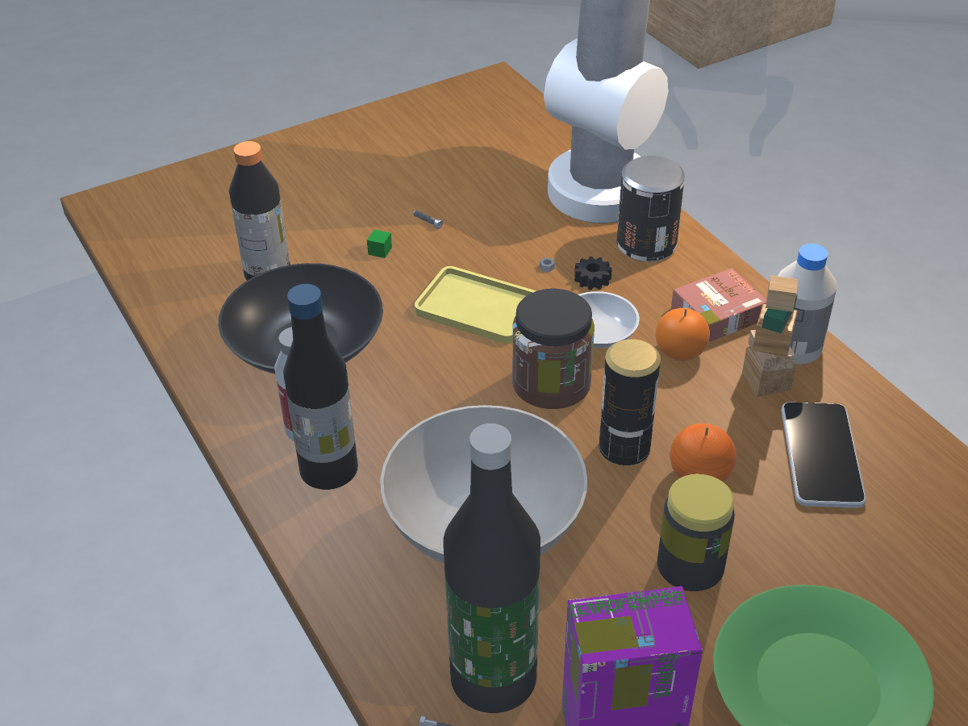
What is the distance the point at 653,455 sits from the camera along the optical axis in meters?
1.29

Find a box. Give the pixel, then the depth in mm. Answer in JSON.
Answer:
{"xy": [721, 302], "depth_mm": 1426}

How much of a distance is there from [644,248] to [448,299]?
0.25m

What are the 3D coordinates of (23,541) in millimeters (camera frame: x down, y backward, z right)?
(298, -2088, -768)

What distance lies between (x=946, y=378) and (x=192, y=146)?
1761 mm

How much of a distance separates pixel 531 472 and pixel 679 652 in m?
0.35

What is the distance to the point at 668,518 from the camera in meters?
1.12

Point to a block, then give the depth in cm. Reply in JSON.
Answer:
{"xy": [773, 338], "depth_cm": 130.1}

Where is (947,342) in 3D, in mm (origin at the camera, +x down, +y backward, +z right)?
(-40, -2423, 898)

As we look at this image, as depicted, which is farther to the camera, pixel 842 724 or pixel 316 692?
pixel 316 692

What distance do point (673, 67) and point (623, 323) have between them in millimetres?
1937

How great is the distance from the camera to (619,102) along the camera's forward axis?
1.46 m

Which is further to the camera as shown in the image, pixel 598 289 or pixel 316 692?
pixel 316 692

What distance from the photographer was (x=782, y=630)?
44.26 inches

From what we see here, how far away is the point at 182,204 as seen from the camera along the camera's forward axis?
5.340 feet

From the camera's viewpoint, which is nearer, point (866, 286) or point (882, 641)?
point (882, 641)

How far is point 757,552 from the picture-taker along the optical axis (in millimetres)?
1198

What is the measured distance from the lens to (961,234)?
267.5 centimetres

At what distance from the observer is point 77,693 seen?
6.147 feet
